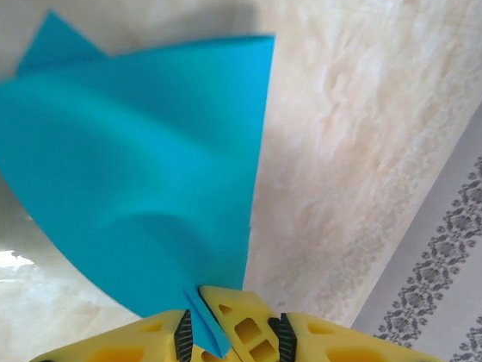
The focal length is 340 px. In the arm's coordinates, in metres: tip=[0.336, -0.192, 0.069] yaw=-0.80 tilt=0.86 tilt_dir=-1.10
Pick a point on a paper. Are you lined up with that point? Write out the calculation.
Paper: at (153, 166)
Going straight down, the gripper lands at: (126, 236)
Offset right in the image ~ 0.016 m
Offset up in the image ~ 0.024 m
Image right, in the arm's axes = (cos(yaw), sin(yaw)) = (cos(-0.80), sin(-0.80)) = (0.697, -0.717)
Image up, in the arm's axes = (-sin(yaw), cos(yaw)) = (0.717, 0.697)
Move = offset right * image right + offset up * image up = 0.016 * (0.697, -0.717) + 0.024 * (0.717, 0.697) = (0.028, 0.005) m
New position = tip + move = (0.336, -0.192) + (0.028, 0.005) = (0.364, -0.187) m
Distance to move = sqrt(0.028**2 + 0.005**2) = 0.028 m
Lined up (within 0.02 m)? 0.028 >= 0.02, so no
